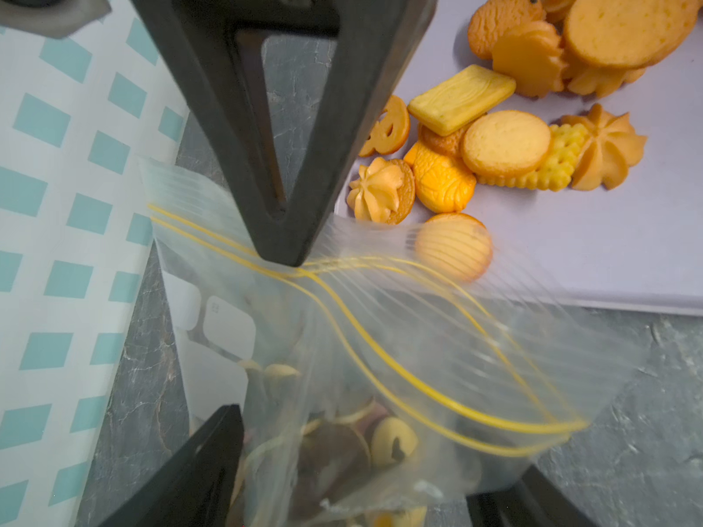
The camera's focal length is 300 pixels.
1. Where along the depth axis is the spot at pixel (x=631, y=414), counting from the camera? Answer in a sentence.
From the lens, the spot at pixel (x=631, y=414) is about 138 mm away.
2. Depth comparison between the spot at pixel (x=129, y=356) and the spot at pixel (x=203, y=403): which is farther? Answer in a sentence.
Of the spot at pixel (x=129, y=356) and the spot at pixel (x=203, y=403), the one with the larger depth is the spot at pixel (x=129, y=356).
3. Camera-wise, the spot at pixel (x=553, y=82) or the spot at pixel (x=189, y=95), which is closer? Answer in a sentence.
Weighing the spot at pixel (x=553, y=82) against the spot at pixel (x=189, y=95) for camera distance, the nearer is the spot at pixel (x=189, y=95).
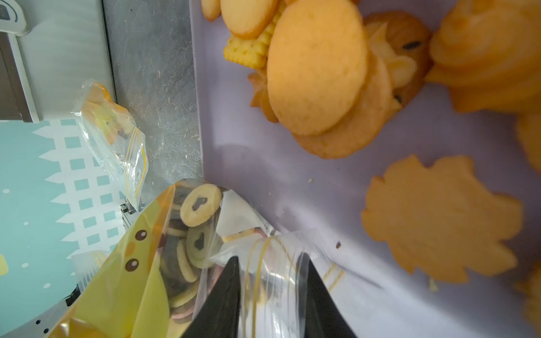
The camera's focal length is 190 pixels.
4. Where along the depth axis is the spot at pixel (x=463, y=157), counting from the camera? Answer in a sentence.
From the lens, the spot at pixel (x=463, y=157) is about 61 mm away.
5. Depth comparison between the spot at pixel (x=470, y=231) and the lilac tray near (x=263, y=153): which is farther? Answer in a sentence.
Of the spot at pixel (x=470, y=231) and the lilac tray near (x=263, y=153), the one with the larger depth is the lilac tray near (x=263, y=153).
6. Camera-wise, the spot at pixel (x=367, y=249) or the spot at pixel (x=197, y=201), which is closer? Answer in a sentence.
Weighing the spot at pixel (x=367, y=249) against the spot at pixel (x=197, y=201) for camera distance, the nearer is the spot at pixel (x=367, y=249).
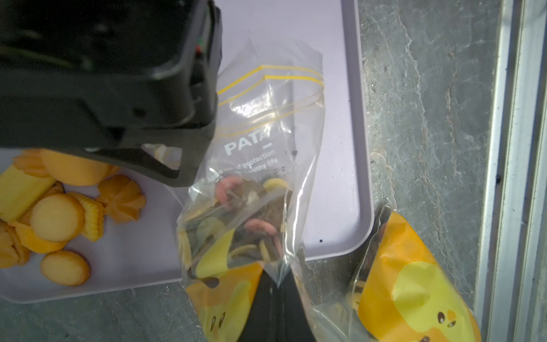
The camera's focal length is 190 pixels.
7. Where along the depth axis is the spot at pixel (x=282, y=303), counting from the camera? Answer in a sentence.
From the lens, the spot at pixel (x=282, y=303) is about 70 mm away.
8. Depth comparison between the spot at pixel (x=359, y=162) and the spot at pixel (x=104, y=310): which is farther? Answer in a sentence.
Of the spot at pixel (x=359, y=162) and the spot at pixel (x=104, y=310), the one with the larger depth is the spot at pixel (x=104, y=310).
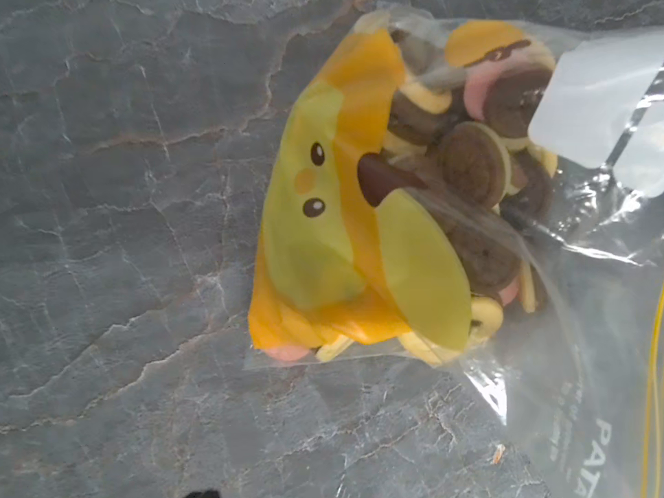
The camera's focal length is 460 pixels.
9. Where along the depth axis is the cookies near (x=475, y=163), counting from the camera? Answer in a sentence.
From the lens, the cookies near (x=475, y=163) is about 150 mm away.
